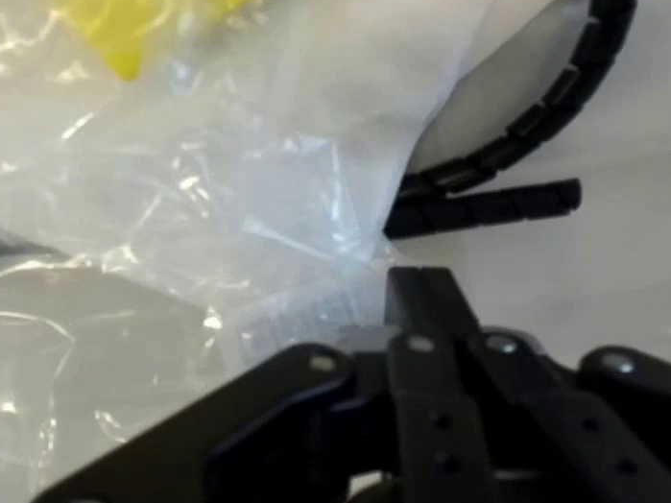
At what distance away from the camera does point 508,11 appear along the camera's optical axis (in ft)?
0.621

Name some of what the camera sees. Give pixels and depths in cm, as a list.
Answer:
- black coil [596, 63]: 19.2 cm

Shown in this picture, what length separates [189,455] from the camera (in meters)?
0.095

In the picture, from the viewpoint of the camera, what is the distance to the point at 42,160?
0.201 meters

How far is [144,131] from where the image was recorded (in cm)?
19.8

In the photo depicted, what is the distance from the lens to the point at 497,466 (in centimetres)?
11.1

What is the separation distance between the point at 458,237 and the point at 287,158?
7.2cm

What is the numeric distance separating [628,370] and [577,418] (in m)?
0.025

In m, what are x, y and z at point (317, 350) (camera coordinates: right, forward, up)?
(-0.003, 0.122, -0.017)

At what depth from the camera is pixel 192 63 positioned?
7.49 inches

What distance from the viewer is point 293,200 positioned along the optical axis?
20.2 cm

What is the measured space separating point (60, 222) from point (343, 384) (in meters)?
0.125

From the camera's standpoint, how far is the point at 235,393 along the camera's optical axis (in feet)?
0.362

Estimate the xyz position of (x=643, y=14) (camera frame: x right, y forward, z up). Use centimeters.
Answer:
(8.3, 19.5, 6.4)

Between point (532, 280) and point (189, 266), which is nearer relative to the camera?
point (189, 266)

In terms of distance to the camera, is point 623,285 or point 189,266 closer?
point 189,266

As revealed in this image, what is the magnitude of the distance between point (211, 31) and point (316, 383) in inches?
4.36

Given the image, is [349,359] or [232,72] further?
[232,72]
